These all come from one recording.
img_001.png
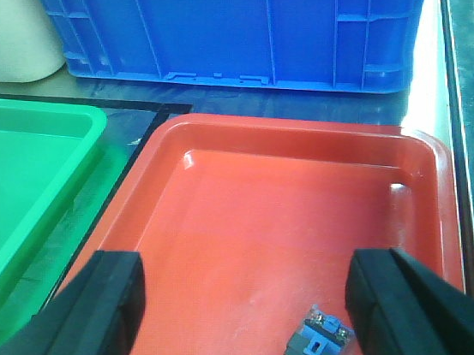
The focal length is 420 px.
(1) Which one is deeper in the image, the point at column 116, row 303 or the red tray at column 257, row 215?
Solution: red tray at column 257, row 215
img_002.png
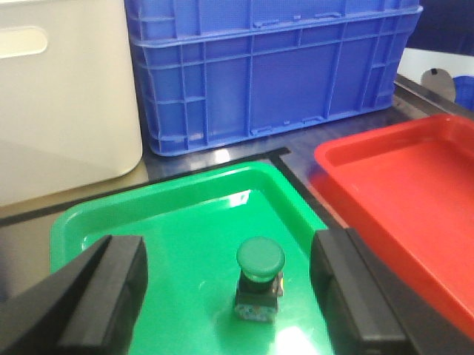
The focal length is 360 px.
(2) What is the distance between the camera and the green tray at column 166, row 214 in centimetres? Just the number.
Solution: 41.8
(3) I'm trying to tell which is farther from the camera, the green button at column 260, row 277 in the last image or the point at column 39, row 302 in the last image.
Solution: green button at column 260, row 277 in the last image
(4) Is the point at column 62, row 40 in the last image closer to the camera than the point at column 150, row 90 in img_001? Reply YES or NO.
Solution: YES
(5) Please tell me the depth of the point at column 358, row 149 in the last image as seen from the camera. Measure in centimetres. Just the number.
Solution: 49.1
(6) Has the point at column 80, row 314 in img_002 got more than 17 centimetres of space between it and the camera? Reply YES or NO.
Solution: NO
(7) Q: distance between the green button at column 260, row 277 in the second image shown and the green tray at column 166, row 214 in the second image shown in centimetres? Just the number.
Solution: 17.2
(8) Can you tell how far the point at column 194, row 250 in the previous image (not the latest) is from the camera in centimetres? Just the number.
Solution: 33.7
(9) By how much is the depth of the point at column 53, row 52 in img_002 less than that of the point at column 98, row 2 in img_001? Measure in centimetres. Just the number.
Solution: 10.1
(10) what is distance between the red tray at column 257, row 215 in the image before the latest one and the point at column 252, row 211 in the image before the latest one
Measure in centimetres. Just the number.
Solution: 0.6
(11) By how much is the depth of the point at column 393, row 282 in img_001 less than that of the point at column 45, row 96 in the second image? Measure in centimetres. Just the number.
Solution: 27.0
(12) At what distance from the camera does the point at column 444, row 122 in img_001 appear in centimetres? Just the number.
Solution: 38.9
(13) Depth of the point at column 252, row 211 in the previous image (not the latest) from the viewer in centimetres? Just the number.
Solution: 35.4
